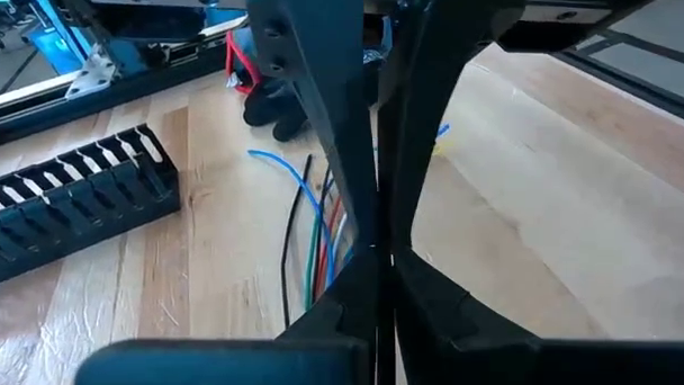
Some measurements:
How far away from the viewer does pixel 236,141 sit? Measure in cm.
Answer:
31.6 cm.
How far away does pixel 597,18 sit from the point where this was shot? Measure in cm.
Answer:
11.6 cm.
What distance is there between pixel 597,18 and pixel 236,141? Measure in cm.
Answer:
26.5 cm.
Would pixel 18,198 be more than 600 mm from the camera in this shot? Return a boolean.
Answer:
False
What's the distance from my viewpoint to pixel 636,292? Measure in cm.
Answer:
15.8 cm.
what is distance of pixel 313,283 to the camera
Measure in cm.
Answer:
19.7 cm.
